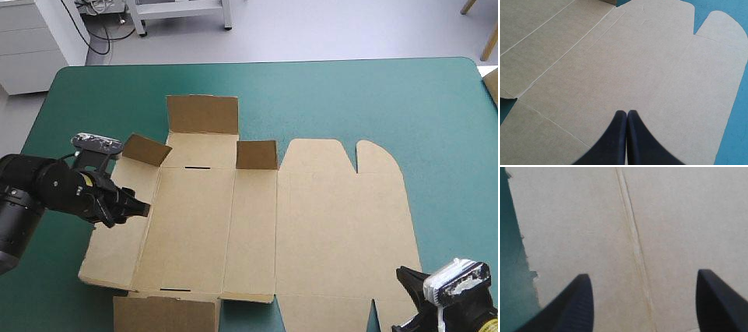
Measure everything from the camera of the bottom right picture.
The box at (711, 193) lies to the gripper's right.
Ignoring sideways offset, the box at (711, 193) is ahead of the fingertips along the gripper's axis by 7 in.
